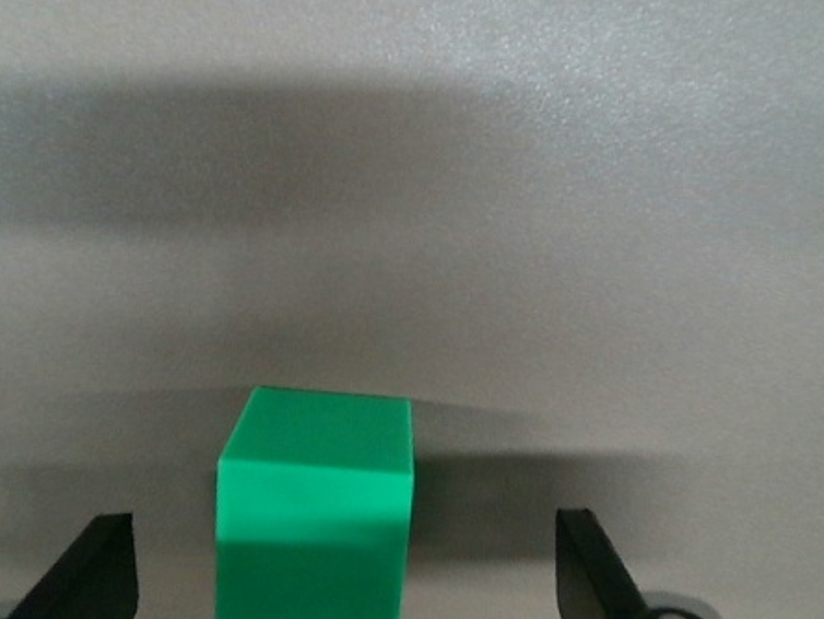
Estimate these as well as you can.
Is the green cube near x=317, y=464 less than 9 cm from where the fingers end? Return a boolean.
True
